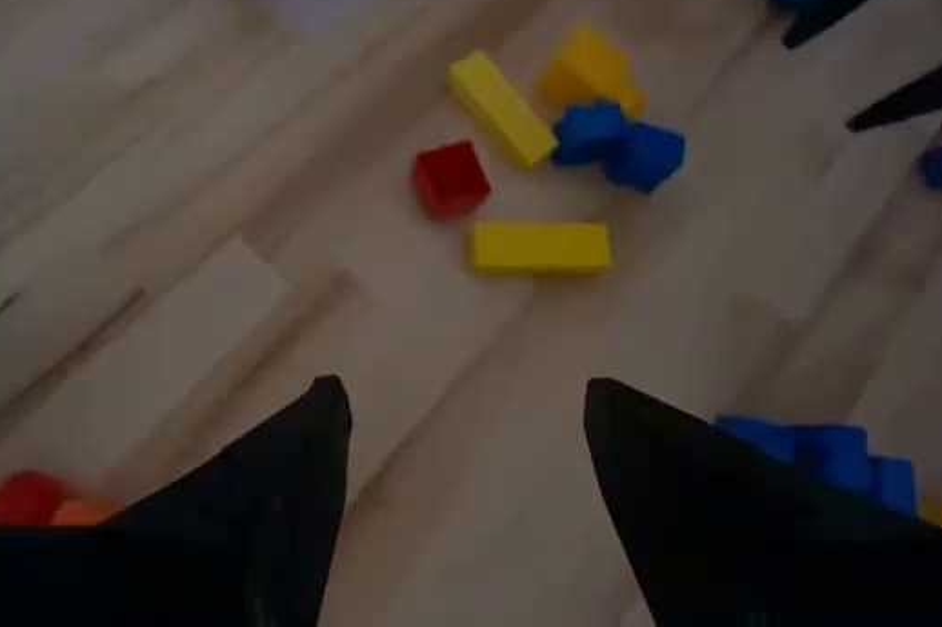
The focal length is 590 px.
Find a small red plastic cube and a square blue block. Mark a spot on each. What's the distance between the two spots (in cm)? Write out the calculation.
Small red plastic cube: at (450, 182), depth ≈ 30.4 cm
Square blue block: at (766, 429), depth ≈ 30.4 cm
Difference in the image plane ≈ 20.9 cm
Depth difference = 30.4 - 30.4 = 0.0 cm
Straight-line distance = √(difference in the image plane² + depth difference²) = √(20.9² + 0.0²) = 20.9 cm
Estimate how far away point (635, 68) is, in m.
0.370
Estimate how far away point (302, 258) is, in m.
0.306
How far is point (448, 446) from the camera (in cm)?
29.6
